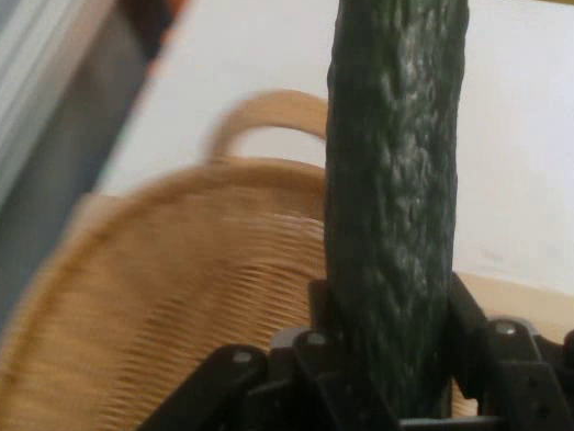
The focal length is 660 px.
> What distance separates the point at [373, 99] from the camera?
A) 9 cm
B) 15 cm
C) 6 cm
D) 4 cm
B)
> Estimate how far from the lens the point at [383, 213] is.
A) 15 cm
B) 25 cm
A)
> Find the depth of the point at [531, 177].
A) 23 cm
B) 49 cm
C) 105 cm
B)
